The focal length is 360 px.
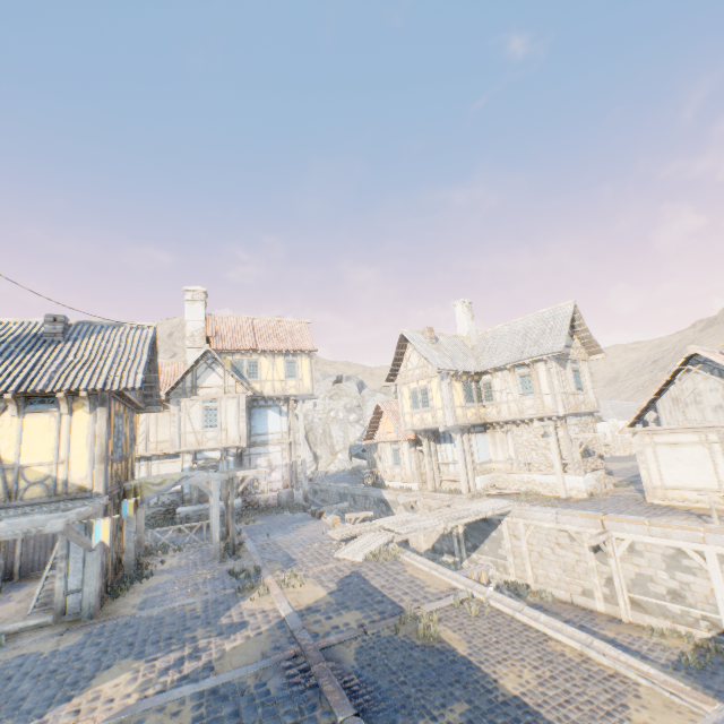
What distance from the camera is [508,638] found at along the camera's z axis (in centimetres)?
675

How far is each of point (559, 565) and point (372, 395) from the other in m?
46.5

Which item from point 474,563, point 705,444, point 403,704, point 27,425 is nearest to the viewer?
point 403,704

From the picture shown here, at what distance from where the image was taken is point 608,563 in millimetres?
13391

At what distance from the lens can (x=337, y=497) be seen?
96.0 ft

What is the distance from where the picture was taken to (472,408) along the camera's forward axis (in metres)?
21.1

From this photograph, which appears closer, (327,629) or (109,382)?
(327,629)

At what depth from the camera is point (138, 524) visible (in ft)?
48.4

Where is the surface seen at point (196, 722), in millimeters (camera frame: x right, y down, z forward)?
(-2459, 5346, 5371)

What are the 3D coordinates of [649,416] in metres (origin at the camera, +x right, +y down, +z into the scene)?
(12.20, 2.32, 15.34)

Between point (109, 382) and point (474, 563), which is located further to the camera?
point (474, 563)

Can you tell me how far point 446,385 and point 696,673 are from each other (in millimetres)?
13460

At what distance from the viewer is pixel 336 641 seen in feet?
23.3

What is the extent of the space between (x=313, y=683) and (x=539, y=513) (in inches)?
501

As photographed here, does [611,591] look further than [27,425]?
Yes

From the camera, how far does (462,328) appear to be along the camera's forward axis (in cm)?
2464

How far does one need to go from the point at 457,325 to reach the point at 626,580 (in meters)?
16.2

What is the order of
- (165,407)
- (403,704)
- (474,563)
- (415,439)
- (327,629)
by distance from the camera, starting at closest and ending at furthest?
(403,704) < (327,629) < (474,563) < (165,407) < (415,439)

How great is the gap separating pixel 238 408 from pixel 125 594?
12.0 m

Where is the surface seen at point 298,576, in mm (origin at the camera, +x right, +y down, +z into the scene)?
(-1810, 6070, 10250)

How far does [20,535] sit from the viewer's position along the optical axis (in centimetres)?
923

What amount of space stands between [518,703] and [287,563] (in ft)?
27.8

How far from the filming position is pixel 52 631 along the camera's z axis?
8.73 meters
